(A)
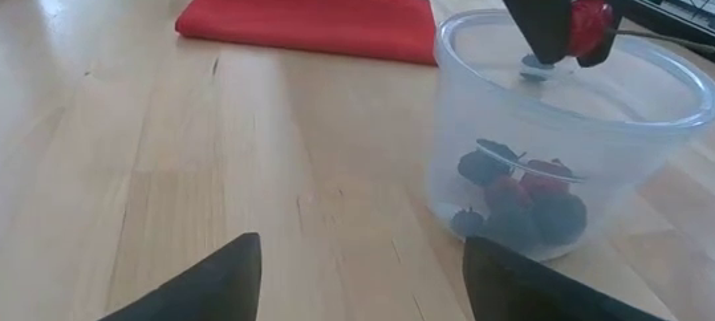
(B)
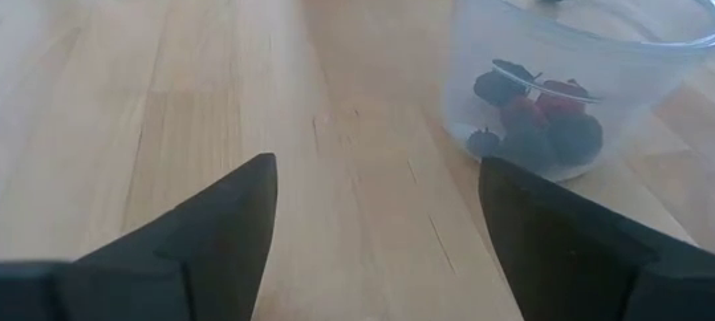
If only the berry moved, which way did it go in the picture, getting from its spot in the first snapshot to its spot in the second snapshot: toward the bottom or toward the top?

toward the top

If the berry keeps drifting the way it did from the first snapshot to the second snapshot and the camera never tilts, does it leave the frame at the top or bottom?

top

